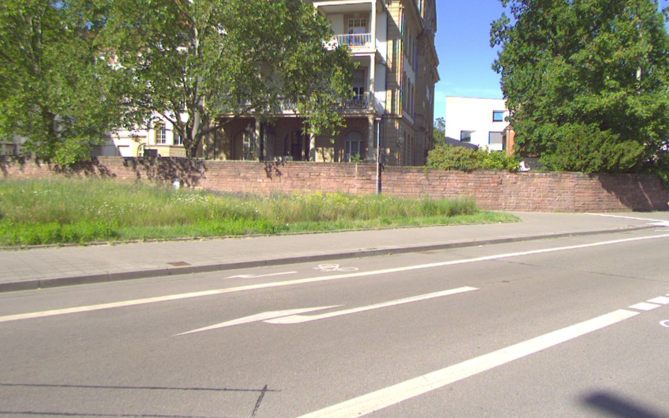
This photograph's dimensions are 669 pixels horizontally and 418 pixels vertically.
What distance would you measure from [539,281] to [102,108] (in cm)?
3212

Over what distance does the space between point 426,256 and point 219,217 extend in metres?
5.83

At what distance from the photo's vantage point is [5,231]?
35.4 feet

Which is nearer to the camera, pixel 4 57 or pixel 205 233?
pixel 205 233

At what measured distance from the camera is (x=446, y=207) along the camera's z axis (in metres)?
21.7

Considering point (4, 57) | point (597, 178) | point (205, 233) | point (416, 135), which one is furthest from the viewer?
point (416, 135)

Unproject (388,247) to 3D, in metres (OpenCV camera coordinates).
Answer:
(1.28, 0.85, 12.97)

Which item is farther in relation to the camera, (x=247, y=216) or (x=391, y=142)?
(x=391, y=142)

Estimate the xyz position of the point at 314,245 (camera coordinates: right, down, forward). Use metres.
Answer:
(-0.44, 0.80, 12.50)

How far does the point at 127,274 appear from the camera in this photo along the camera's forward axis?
882 centimetres

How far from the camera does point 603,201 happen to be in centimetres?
3295

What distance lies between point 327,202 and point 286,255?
733cm

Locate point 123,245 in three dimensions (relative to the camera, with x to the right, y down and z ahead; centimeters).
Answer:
(-434, 73, 1121)

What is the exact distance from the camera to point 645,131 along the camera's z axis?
3179 centimetres

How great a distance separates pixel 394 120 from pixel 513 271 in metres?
32.7

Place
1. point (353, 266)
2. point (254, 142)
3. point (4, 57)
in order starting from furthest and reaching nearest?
1. point (254, 142)
2. point (4, 57)
3. point (353, 266)

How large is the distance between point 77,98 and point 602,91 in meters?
30.3

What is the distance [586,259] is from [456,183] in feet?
59.6

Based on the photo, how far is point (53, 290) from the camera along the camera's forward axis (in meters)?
7.74

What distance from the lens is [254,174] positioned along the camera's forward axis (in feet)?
103

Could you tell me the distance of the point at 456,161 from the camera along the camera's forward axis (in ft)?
98.5

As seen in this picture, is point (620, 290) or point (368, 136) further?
point (368, 136)

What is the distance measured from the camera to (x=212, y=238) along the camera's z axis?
12.9m
